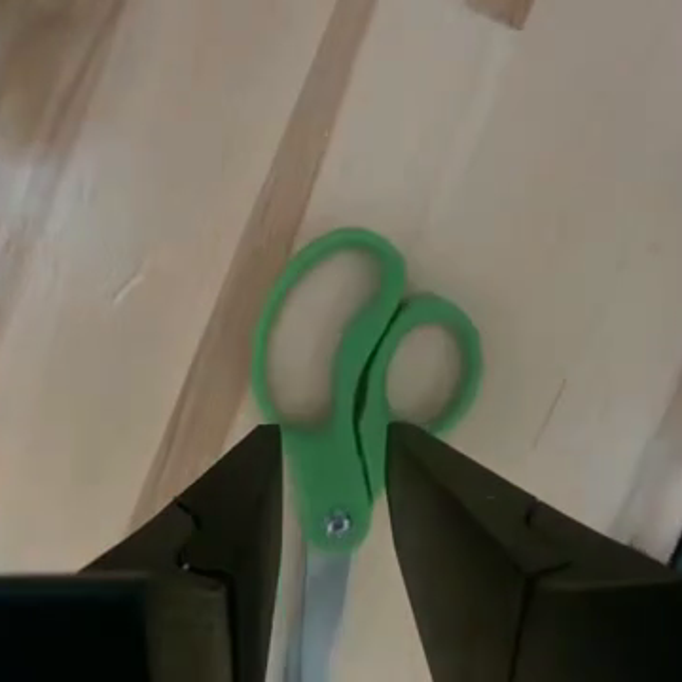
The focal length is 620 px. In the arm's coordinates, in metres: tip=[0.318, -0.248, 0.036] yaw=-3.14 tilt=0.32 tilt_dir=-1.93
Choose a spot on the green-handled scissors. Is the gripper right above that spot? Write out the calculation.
Green-handled scissors: pixel (334, 448)
Going straight down, the gripper lands at: (305, 412)
Gap right in the image ≈ 0.007 m
Gap up in the image ≈ -0.009 m
Image right, in the arm's axes = (cos(yaw), sin(yaw)) = (cos(-3.14), sin(-3.14)) = (-1.000, -0.002)
Image up, in the arm's axes = (-sin(yaw), cos(yaw)) = (0.002, -1.000)
Move = gap right × image right + gap up × image up = 0.007 × (-1.000, -0.002) + (-0.009) × (0.002, -1.000) = (-0.007, 0.009) m
Goal = tip + move = (0.318, -0.248) + (-0.007, 0.009) = (0.311, -0.239) m
Distance to move = √((-0.007)² + 0.009²) = 0.011 m
Lined up (within 0.02 m)? 0.011 < 0.02, so yes
